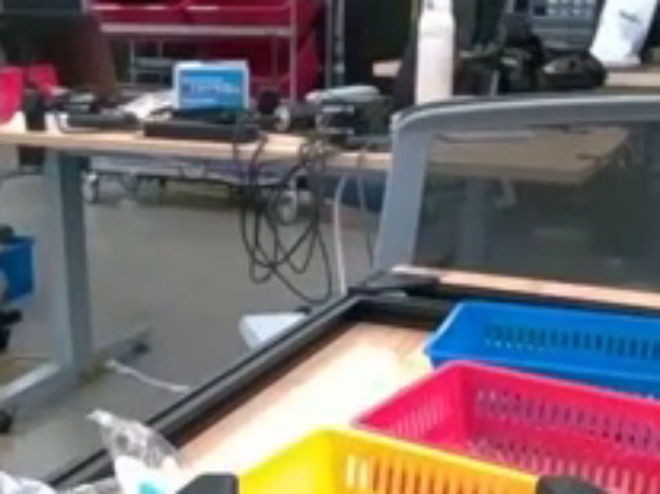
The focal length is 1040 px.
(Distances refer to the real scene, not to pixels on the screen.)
How far off is the spot at pixel [530, 326] from the spot at pixel [132, 106]? A rough figure will do.
Answer:
7 feet
Depth of the spot at pixel [132, 106] from the viewer? A rough figure will do.
Answer:
9 feet
What distance separates the spot at pixel [224, 304] from the camera? A rough figure will do.
Answer:
12 feet
Can you estimate how far the spot at pixel [23, 62] is from the spot at pixel [145, 237]? A rough figure will do.
Answer:
6 feet
Which is the closer of the two, the spot at pixel [23, 62] or the spot at pixel [192, 240]?
Answer:
the spot at pixel [23, 62]
Depth comparison between the spot at pixel [530, 326] and the spot at pixel [145, 237]: which is farther?
Answer:
the spot at pixel [145, 237]
